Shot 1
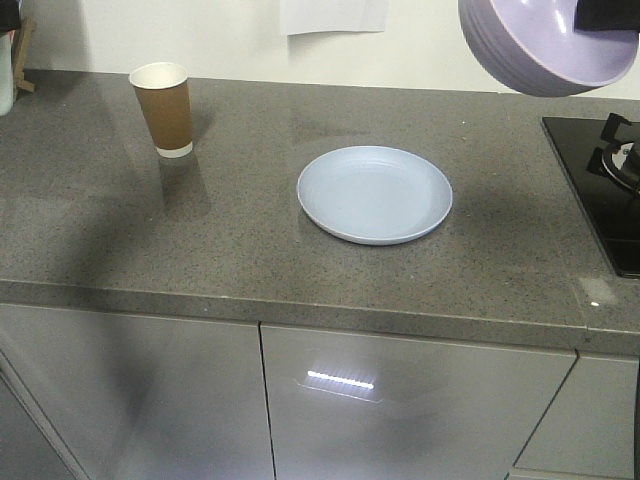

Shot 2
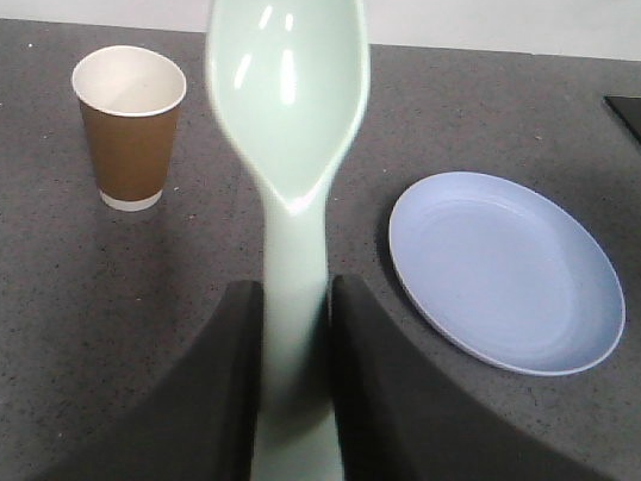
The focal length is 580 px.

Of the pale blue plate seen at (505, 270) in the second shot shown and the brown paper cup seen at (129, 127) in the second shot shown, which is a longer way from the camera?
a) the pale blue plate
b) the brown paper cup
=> a)
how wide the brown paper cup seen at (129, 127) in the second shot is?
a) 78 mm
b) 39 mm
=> a)
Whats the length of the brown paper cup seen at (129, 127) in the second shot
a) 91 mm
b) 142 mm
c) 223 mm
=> b)
